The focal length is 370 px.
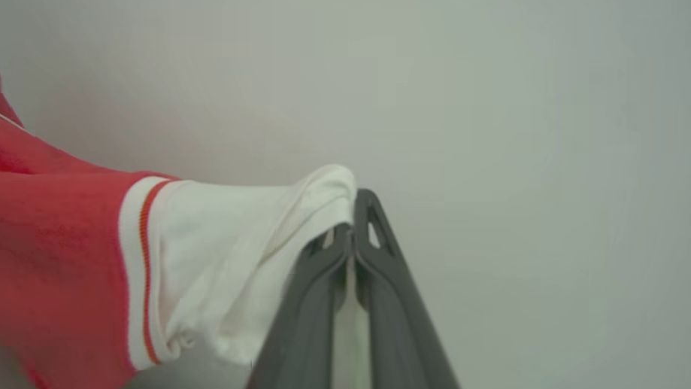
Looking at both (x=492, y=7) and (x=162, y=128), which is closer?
(x=492, y=7)

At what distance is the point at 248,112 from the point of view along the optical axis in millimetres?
302

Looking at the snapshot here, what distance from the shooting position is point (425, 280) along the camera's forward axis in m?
0.334

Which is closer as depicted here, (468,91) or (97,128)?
(468,91)

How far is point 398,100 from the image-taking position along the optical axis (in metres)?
0.276

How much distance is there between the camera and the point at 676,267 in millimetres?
285

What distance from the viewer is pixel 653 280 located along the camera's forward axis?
0.293m

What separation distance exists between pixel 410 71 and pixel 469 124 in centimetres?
6.0

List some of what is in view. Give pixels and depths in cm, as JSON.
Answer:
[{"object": "plain pale backdrop", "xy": [581, 101], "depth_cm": 24.9}]

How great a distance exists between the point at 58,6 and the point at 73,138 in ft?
0.386

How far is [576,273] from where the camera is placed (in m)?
0.304

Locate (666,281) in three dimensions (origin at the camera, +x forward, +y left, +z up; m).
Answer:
(0.292, -0.263, -0.072)

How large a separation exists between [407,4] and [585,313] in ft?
0.974

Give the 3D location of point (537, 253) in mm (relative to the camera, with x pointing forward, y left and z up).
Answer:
(304, -160, -49)

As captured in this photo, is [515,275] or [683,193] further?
[515,275]

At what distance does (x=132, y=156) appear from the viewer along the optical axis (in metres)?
0.341

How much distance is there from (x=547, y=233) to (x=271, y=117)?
243 millimetres

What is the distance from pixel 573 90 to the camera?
9.77 inches
